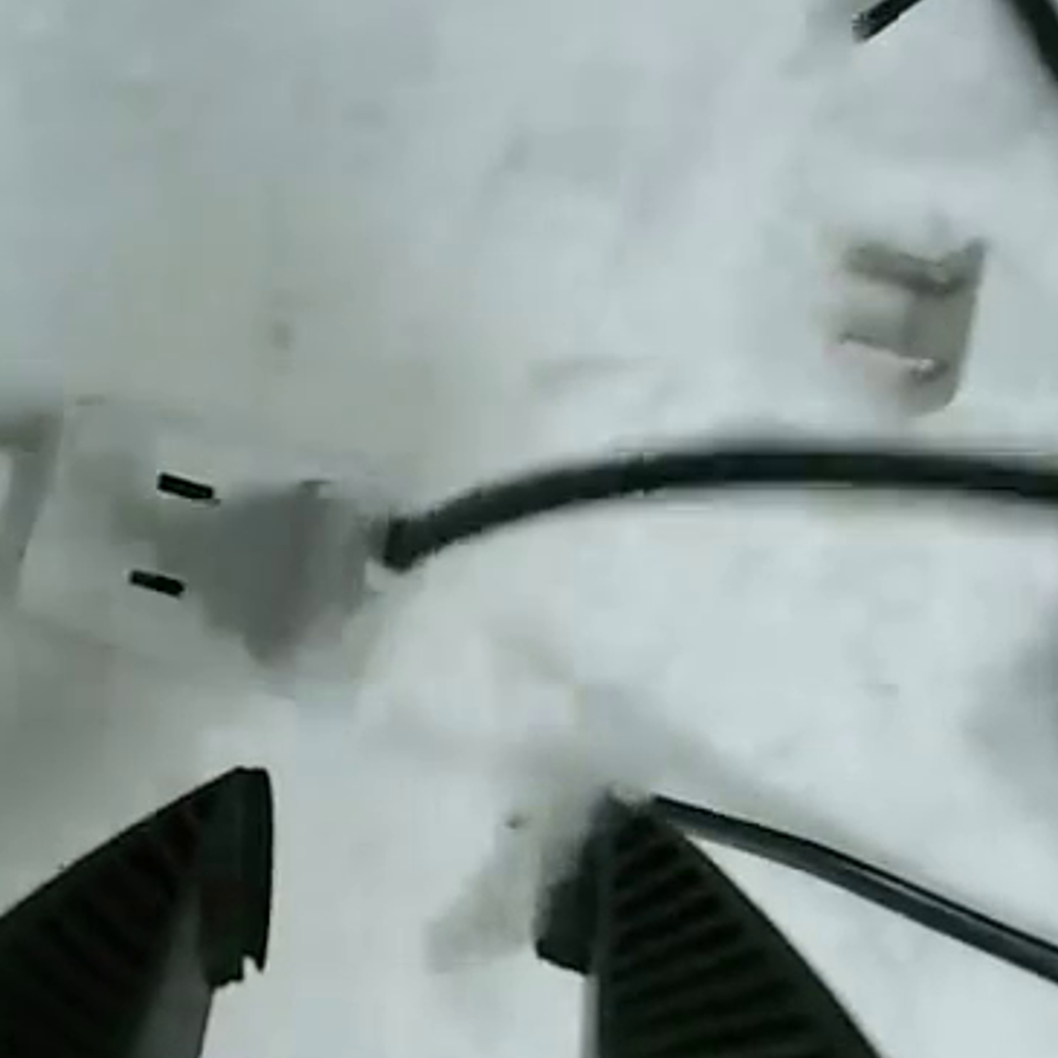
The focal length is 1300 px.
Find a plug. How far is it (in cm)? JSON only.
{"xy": [178, 543], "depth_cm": 16.2}
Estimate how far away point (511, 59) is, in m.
0.181
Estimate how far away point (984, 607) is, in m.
0.183
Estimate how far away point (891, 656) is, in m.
0.182
